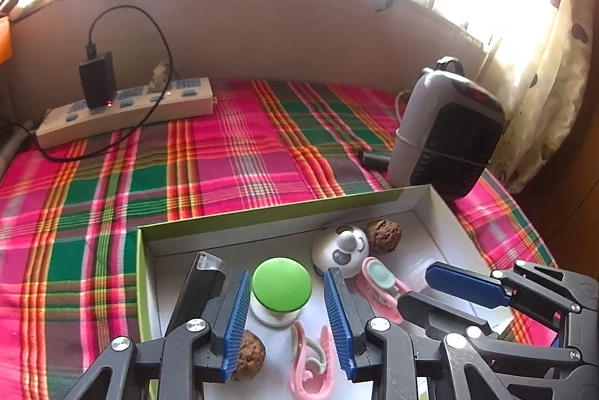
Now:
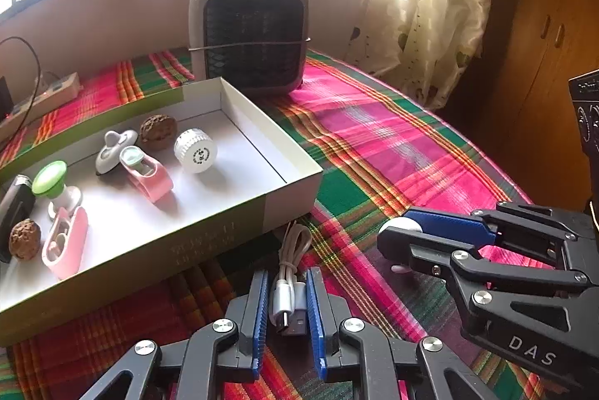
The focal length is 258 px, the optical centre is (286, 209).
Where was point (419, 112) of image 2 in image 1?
[526, 227]
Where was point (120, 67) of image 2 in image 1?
[259, 90]
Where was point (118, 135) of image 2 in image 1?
[355, 239]
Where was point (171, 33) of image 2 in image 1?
[313, 66]
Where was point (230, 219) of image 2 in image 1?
hidden
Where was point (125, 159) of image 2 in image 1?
[374, 277]
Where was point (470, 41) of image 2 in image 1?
[557, 136]
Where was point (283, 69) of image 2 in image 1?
[465, 183]
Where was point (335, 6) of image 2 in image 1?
hidden
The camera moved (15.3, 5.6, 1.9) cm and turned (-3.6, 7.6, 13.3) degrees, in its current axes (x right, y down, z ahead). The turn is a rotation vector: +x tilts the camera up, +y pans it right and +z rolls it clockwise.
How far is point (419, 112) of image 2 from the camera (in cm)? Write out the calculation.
Match in image 1: (526, 227)
Lens distortion: too large to triangulate
Depth ≈ 29.6 cm
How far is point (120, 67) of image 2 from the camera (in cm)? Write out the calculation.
Match in image 1: (259, 90)
Lens distortion: too large to triangulate
Depth ≈ 33.3 cm
